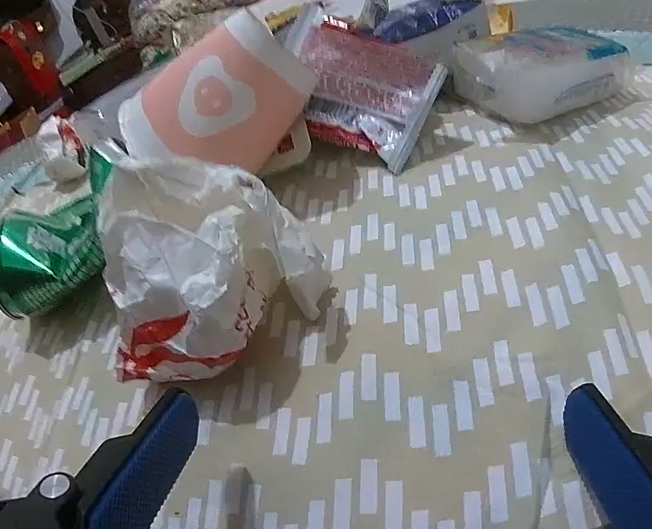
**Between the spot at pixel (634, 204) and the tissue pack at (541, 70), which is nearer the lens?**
The spot at pixel (634, 204)

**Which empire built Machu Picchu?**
Machu Picchu was built by the Inca Empire.

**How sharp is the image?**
Somewhat soft and grainy

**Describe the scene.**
A cluttered group of items, including a tipped pink and white cup, a crumpled white wrapper with red print and a green can, lies on a patterned cloth. Plastic packets sit toward the back, with more clutter at the upper left. Two blue and black gripper fingers reach in from the bottom of the view.

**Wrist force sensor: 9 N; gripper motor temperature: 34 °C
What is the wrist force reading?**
The wrist force sensor reads 9 N.

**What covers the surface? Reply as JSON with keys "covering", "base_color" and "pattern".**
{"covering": "cloth", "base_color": "beige", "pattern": "white dashes"}

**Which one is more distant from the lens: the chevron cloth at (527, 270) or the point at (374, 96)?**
The point at (374, 96)

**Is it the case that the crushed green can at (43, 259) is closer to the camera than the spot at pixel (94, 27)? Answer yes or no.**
Yes

